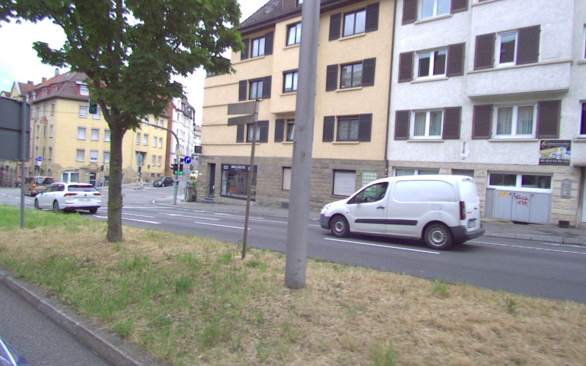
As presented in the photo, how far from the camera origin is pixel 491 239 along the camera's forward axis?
25.4 ft

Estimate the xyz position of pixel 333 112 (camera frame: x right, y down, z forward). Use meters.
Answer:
(2.38, -4.06, 21.01)

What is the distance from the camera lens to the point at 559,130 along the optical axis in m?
14.3

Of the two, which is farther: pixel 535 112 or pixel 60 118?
pixel 60 118

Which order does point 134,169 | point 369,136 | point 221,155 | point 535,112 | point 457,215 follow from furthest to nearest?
point 134,169 → point 221,155 → point 369,136 → point 535,112 → point 457,215

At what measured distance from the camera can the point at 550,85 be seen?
46.1 ft

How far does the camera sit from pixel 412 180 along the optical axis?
8949 mm

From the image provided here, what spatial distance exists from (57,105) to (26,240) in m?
53.3

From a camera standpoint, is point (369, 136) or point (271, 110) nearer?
point (369, 136)

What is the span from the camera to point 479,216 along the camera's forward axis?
25.7 ft

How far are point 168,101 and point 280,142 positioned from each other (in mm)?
17518

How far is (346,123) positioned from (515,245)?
14506 mm

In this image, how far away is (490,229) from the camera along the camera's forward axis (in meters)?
7.69

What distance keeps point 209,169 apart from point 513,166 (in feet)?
68.8

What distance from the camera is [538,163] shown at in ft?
48.2

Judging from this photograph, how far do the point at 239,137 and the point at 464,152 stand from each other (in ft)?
50.5

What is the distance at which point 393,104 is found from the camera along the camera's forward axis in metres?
18.7

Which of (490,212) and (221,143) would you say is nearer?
(490,212)

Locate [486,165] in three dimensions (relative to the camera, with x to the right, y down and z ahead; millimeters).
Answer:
(8581, -751, 15867)

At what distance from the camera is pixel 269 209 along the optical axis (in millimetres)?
23196

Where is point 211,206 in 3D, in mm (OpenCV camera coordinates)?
(-5716, 1612, 24846)

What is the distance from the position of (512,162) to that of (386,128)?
603cm

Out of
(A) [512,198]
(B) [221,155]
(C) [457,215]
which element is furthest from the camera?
(B) [221,155]
